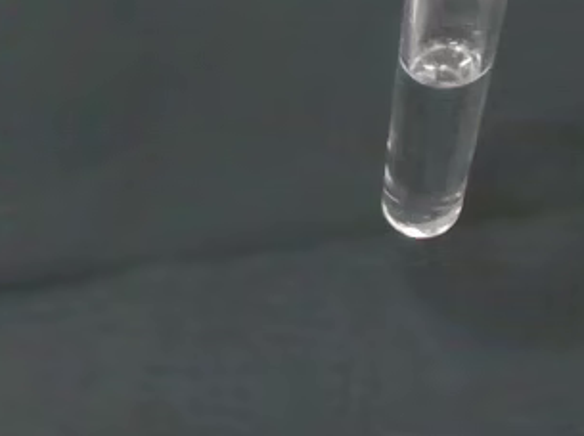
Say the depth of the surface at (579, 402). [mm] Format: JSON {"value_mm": 439}
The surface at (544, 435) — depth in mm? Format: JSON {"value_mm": 434}
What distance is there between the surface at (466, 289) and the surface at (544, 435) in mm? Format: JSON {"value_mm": 80}
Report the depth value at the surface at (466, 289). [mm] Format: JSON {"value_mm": 491}
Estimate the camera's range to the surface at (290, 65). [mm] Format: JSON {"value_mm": 629}
